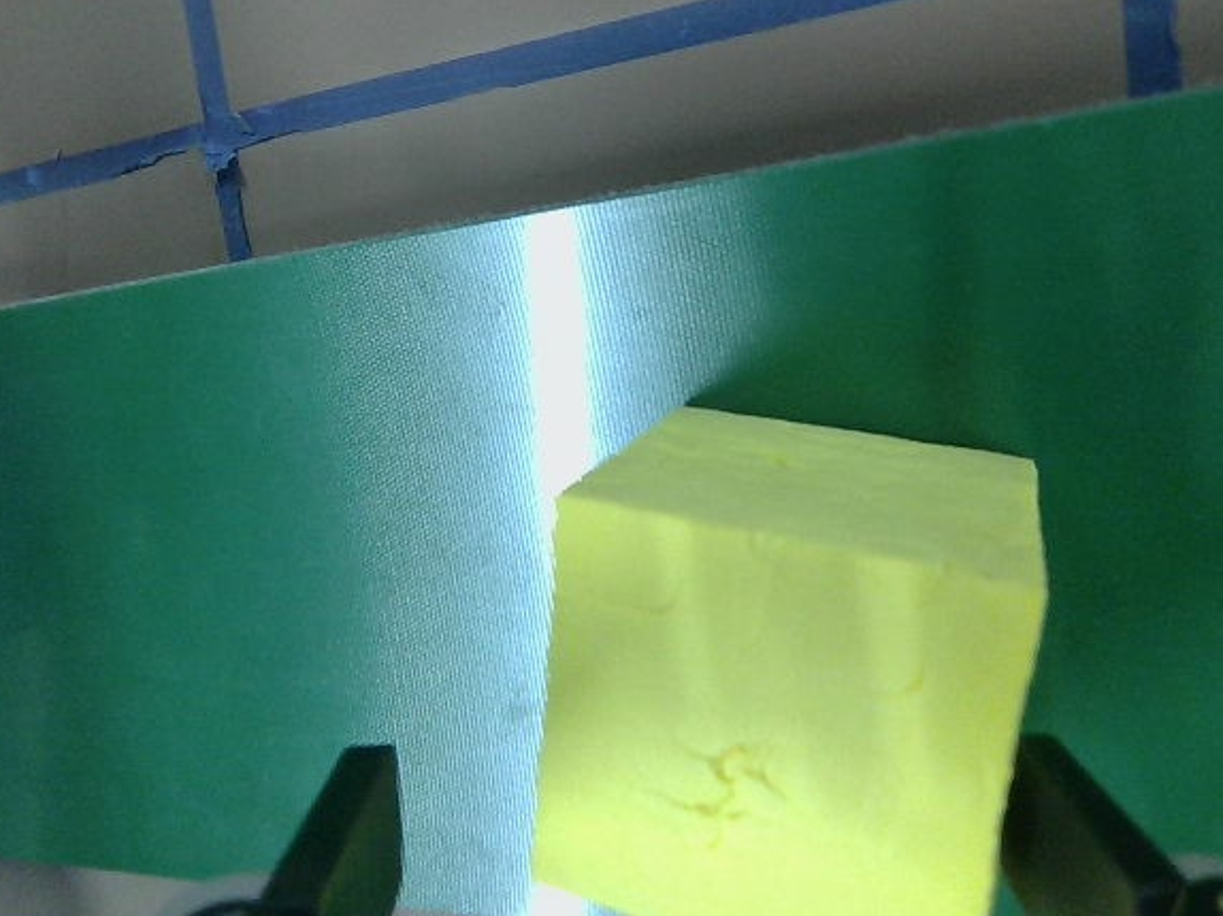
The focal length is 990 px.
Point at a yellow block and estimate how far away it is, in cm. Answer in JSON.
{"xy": [797, 608], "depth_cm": 12.5}
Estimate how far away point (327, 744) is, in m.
0.227
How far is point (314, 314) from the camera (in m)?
0.208
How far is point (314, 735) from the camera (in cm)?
22.8
